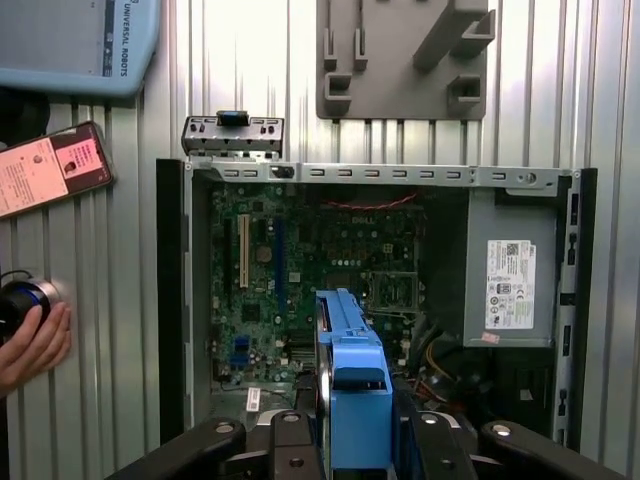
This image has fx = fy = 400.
Operator: Need depth of the spot at (572,182) from the camera. Reply in plain English.
Robot: In camera coordinates, the spot at (572,182) has a depth of 0.326 meters.
Operator: How far is the spot at (287,266) away from the spot at (572,182)? Reply in plain English.
Robot: Measured point to point, the spot at (287,266) and the spot at (572,182) are 0.301 meters apart.
Operator: How much distance separates the camera from the spot at (616,273)? Reply in plain English.
Robot: The camera is separated from the spot at (616,273) by 0.501 meters.
Operator: Tell me how far into the scene the spot at (189,423) sits, measured from the camera. Reply in plain English.
Robot: From where the picture was taken, the spot at (189,423) is about 0.331 meters away.
Operator: Is distance camera to the spot at (172,136) smaller than 0.93 meters? (yes/no)
Robot: Yes.
